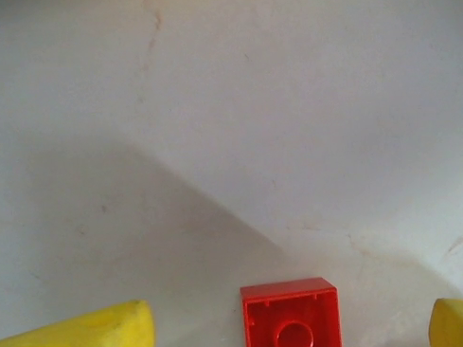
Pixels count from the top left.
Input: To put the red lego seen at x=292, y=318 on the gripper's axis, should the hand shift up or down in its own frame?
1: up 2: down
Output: 2
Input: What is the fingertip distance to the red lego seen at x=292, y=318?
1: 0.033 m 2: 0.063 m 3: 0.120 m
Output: 1
